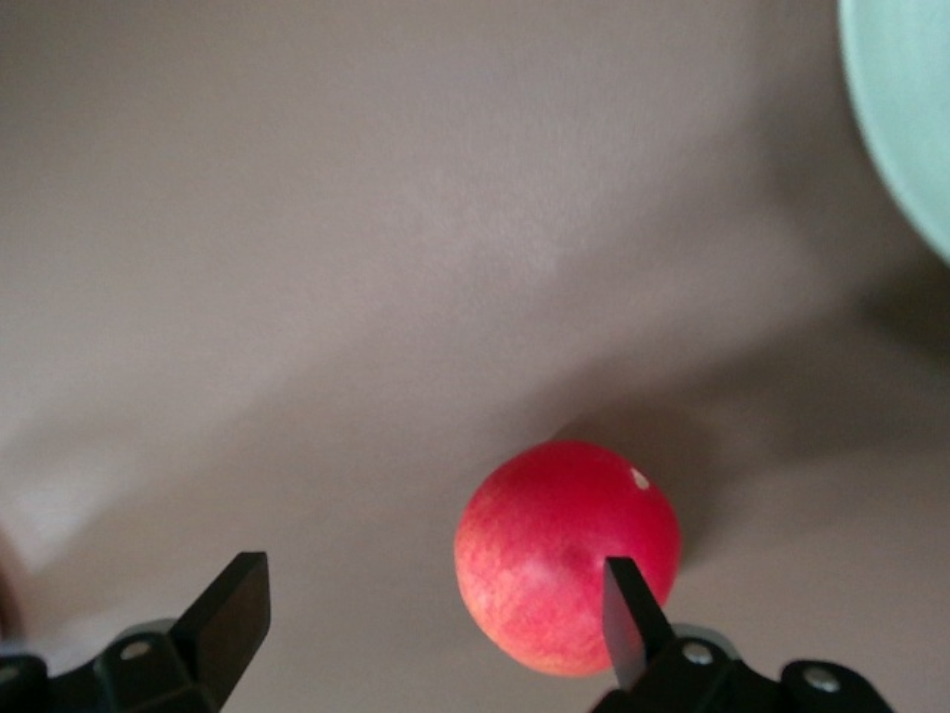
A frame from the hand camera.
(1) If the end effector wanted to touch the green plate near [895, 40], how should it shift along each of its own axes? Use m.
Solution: 0.12 m to the right, 0.14 m up and 0.00 m forward to reach the green plate near [895, 40].
